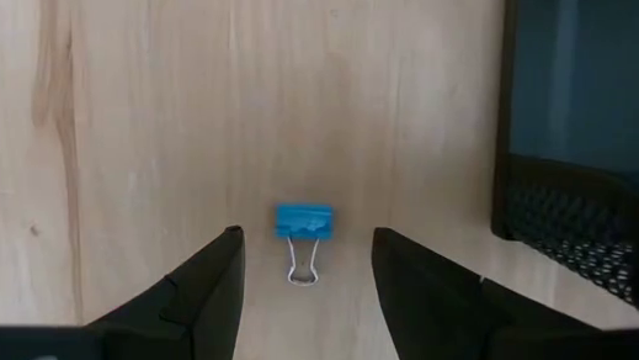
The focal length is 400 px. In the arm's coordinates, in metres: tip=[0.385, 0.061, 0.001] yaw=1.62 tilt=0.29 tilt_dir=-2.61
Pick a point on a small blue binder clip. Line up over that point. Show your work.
Small blue binder clip: at (305, 222)
Spot straight below the gripper: (308, 238)
Gap right in the image ≈ -0.001 m
Gap up in the image ≈ 0.005 m
Image right, in the arm's axes = (cos(yaw), sin(yaw)) = (cos(1.62), sin(1.62)) = (-0.049, 0.999)
Image up, in the arm's axes = (-sin(yaw), cos(yaw)) = (-0.999, -0.049)
Move = gap right × image right + gap up × image up = -0.001 × (-0.049, 0.999) + 0.005 × (-0.999, -0.049) = (-0.005, -0.001) m
Goal = tip + move = (0.385, 0.061) + (-0.005, -0.001) = (0.380, 0.060) m
Distance to move = √((-0.005)² + (-0.001)²) = 0.005 m
Already lined up (within 0.02 m)? 0.005 < 0.02, so yes
